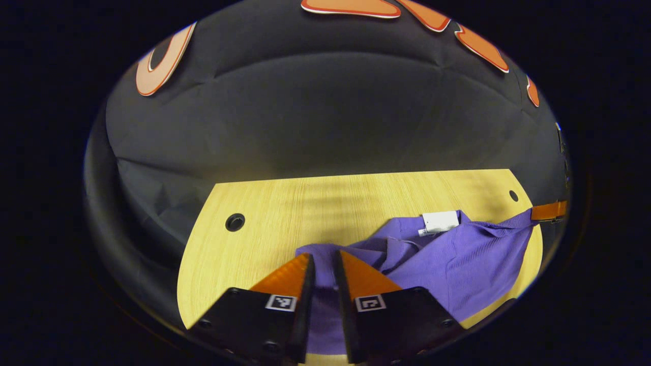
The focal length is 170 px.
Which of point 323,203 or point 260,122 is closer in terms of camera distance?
point 260,122

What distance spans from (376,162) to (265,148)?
26.1cm

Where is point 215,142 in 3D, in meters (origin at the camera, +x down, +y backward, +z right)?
(-0.113, -0.296, -0.248)

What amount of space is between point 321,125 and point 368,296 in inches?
11.70

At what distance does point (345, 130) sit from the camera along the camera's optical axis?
29.9cm

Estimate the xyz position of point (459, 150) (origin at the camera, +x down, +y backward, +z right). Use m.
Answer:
(-0.110, -0.318, 0.361)

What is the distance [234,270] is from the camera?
0.826 ft

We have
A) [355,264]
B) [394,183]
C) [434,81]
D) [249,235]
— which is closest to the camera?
[355,264]

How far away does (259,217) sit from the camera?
0.352 m

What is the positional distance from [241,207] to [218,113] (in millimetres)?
267

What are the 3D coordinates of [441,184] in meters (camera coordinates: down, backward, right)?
(-0.004, -0.361, 0.318)

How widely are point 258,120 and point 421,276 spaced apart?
1.386 feet

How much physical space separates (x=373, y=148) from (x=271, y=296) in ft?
1.129

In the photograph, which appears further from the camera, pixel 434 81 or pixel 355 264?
pixel 434 81

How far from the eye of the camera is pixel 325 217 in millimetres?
336

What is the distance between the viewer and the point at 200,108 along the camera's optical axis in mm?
213

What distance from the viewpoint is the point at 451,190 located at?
0.341 m

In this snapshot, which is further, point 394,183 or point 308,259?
point 394,183

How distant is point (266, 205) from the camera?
37.9 cm

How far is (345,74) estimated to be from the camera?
0.198 meters

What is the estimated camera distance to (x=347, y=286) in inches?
3.18

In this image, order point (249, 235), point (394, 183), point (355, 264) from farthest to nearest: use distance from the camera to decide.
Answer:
1. point (394, 183)
2. point (249, 235)
3. point (355, 264)

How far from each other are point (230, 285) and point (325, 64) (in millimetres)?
480
